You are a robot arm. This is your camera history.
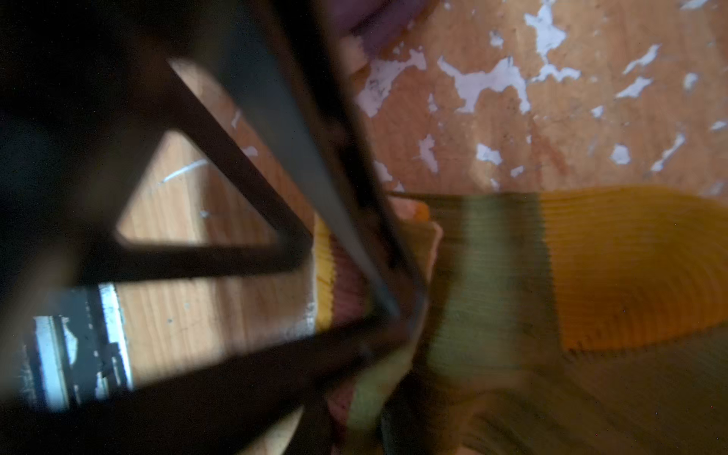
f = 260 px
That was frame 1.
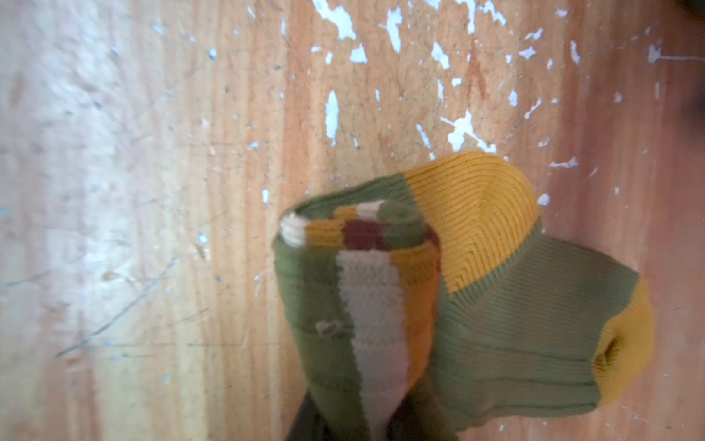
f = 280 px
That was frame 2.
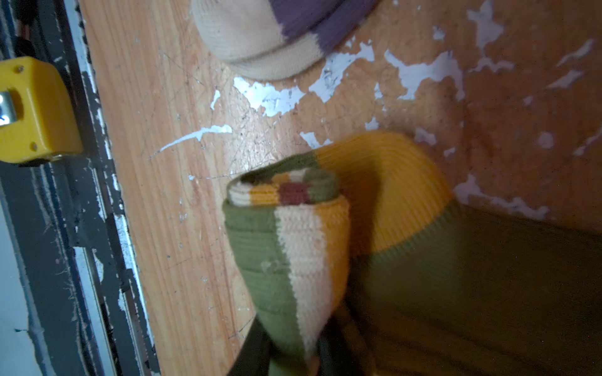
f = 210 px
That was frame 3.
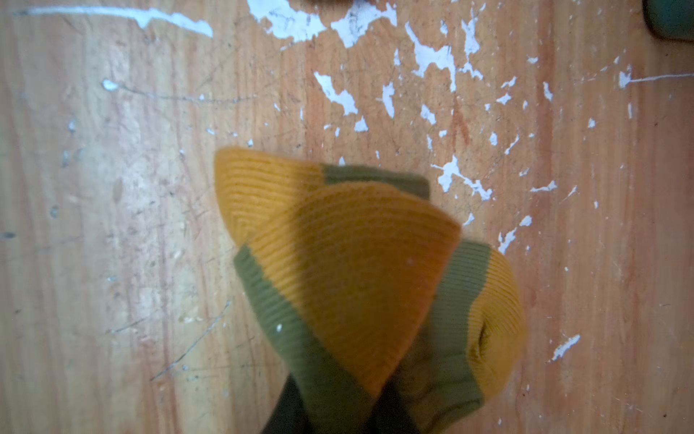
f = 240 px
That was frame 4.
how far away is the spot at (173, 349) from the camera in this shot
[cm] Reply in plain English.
Approximately 9.0 centimeters.
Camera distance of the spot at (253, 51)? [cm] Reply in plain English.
About 9.3 centimeters.
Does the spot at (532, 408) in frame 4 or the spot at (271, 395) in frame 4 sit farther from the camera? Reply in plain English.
The farther one is the spot at (532, 408) in frame 4.
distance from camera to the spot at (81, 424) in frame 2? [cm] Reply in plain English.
Depth: 7.9 centimeters.
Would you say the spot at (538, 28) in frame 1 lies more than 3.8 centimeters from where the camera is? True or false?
True.
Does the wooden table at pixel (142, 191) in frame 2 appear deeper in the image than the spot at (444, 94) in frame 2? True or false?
False.
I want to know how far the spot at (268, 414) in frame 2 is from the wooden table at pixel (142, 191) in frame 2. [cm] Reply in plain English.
It's about 8.0 centimeters.
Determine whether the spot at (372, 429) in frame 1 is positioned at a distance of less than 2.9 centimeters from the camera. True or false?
False.
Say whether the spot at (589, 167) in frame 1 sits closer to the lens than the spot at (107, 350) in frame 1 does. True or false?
True.
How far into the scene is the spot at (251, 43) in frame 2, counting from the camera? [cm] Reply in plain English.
Its depth is about 8.5 centimeters.
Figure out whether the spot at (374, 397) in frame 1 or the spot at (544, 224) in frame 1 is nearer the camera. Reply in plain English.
Pretty sure it's the spot at (374, 397) in frame 1.
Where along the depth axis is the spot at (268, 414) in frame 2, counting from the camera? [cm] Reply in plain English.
The camera is 9.9 centimeters from the spot at (268, 414) in frame 2.
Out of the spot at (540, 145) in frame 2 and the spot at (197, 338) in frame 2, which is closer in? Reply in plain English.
The spot at (197, 338) in frame 2, I think.
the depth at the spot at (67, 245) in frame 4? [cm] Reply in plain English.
Roughly 7.9 centimeters from the viewpoint.
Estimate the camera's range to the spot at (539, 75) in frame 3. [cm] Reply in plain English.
It's roughly 8.3 centimeters from the lens.
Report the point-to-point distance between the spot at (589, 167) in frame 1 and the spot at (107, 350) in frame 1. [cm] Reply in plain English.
The distance is about 23.6 centimeters.
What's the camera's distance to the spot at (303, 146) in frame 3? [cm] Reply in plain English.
Roughly 10.8 centimeters.
